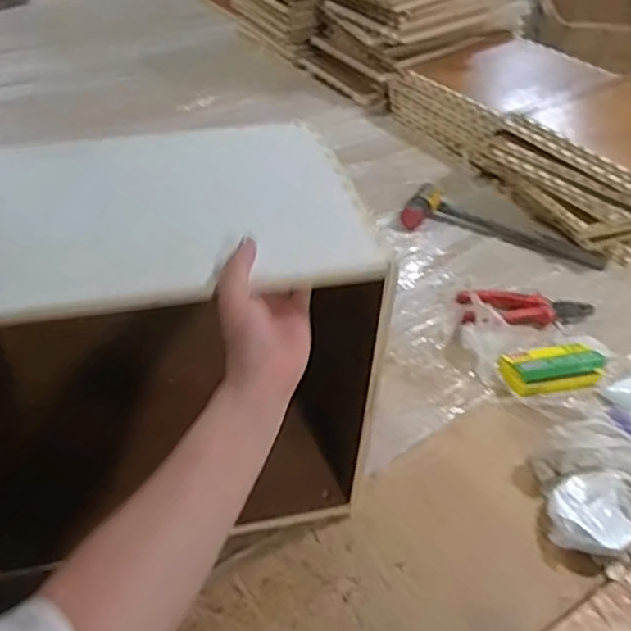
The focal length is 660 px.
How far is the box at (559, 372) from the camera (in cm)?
86.4
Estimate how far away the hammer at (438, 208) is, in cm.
111.9
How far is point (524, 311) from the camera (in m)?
0.958
